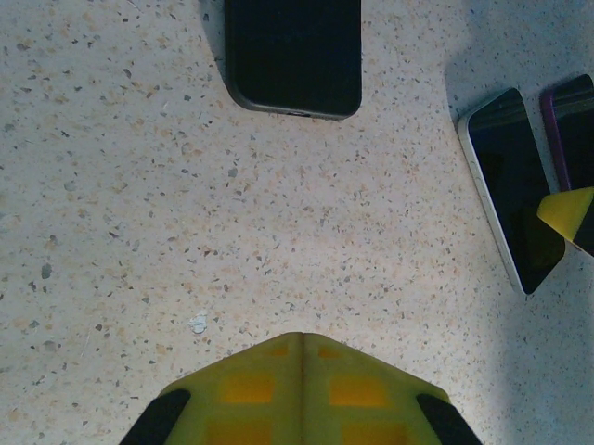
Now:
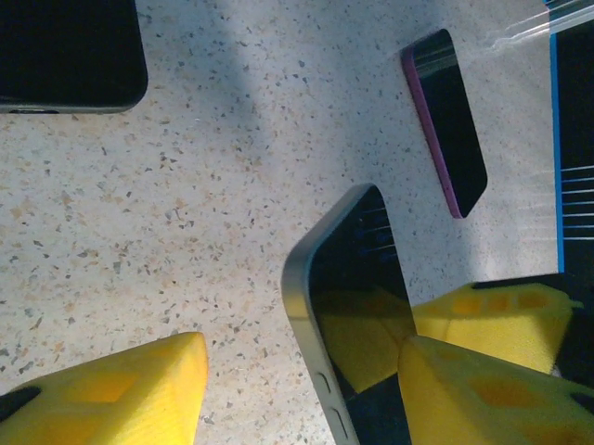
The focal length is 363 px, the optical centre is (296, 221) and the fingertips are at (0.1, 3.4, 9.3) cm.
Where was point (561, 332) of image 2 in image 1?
out of view
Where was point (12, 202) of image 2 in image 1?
[276, 168]
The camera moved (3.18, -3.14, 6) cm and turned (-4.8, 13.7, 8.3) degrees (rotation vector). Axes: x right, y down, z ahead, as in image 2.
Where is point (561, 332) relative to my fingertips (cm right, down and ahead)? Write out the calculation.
Same point in image 1: out of view, so can't triangulate
Depth: about 13.4 cm
Right of the camera = (x - centre x) * depth / focal length = (561 - 296) * 13.4 / 363 = 9.8 cm
Down from the camera = (y - centre y) * depth / focal length = (332 - 221) * 13.4 / 363 = 4.1 cm
Offset = (right, down, depth) - fingertips = (9.8, 4.1, 13.4) - (0.1, 3.4, 9.3) = (9.7, 0.7, 4.1) cm
Would the fingertips close on that exact spot? no
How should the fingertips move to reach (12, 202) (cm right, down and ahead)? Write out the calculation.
Same point in image 1: (276, 168)
Lens distortion: small
Corrected for the turn = (276, 168) rotated by (4.8, -13.7, -8.3) degrees = (175, 143)
Parallax in x = 175 - 12 = 163 px
Pixels from centre = 175 - 296 = -121 px
Depth = (focal length * move right - pixels from centre * move ahead) / parallax = (363 * 3.18 - (-121) * 6) / 163 = (1154.34 - (-726)) / 163 = 1880.34 / 163 = 11.5 cm
Right of the camera: about -9.2 cm
Down from the camera: about -0.6 cm
Offset = (right, down, depth) - fingertips = (-9.2, -0.6, 11.5) - (0.1, 3.4, 9.3) = (-9.3, -4.0, 2.2) cm
Would the fingertips close on that exact spot? no
